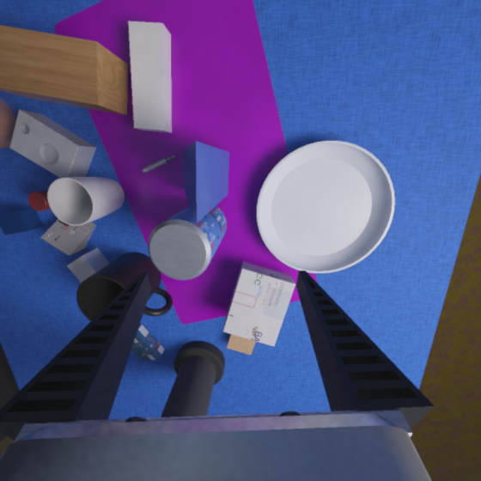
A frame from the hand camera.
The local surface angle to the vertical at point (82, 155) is 0°.
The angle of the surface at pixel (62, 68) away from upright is 90°.
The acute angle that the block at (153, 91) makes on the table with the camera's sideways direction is 85°.
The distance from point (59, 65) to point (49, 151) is 10.9 centimetres.
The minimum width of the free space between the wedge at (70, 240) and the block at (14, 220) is 2.5 centimetres.
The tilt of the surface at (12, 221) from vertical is 90°.
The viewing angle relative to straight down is 19°.
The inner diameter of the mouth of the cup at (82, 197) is 5.4 centimetres.
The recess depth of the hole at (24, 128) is 0.7 centimetres.
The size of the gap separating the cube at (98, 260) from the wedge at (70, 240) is 1.0 centimetres.
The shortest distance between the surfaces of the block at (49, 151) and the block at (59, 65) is 1.8 centimetres.
